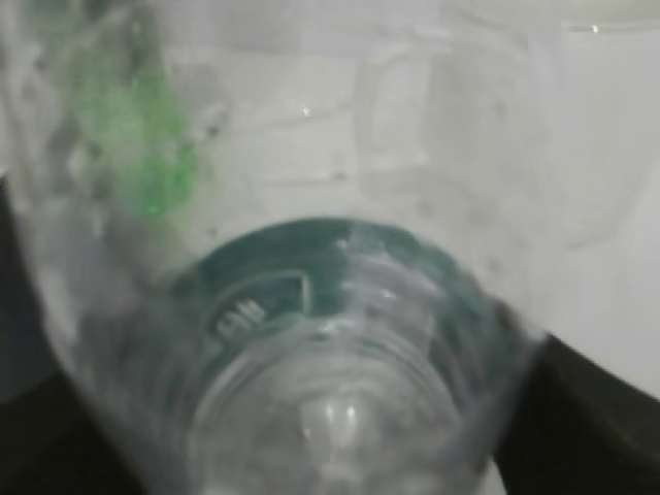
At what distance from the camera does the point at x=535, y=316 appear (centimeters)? 16.8 cm
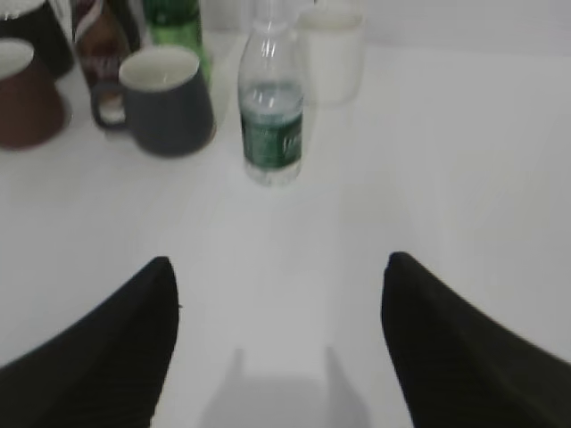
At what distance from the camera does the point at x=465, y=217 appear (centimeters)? 39.8 cm
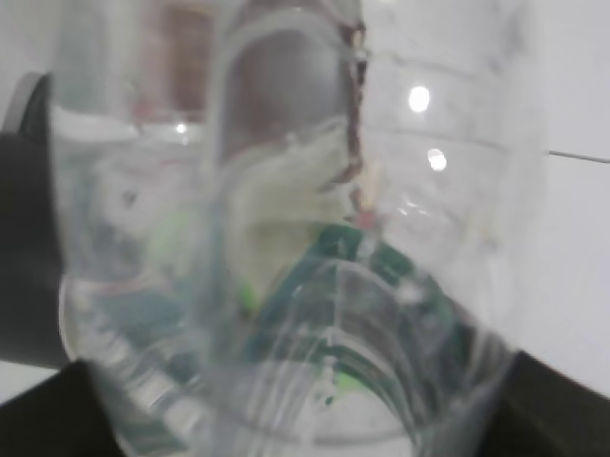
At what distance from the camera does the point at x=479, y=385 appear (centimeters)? 7.1 cm
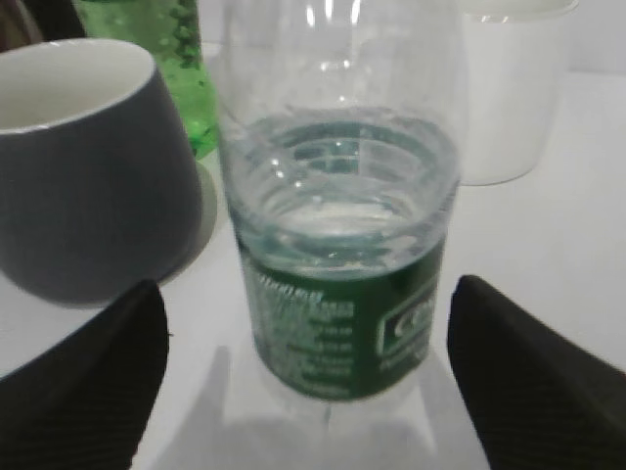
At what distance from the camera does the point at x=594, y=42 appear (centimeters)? 33.6 cm
